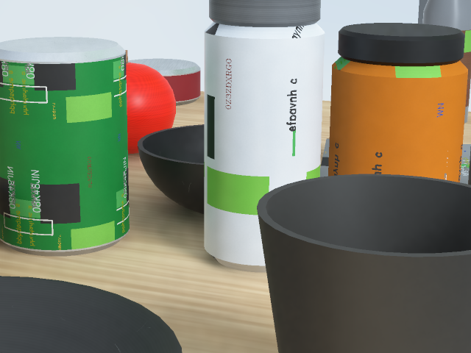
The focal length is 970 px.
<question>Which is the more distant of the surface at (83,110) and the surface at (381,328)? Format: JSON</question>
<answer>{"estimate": "surface at (83,110)"}</answer>
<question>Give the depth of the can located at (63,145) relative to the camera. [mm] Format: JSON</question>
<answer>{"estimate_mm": 501}</answer>
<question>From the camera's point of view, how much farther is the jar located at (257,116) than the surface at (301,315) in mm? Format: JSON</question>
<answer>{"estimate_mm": 172}</answer>
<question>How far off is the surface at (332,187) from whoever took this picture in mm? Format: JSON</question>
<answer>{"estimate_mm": 356}</answer>
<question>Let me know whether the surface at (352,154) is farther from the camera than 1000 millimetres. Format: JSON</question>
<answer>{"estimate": false}</answer>
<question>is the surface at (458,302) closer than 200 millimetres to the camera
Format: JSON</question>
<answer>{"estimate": false}</answer>
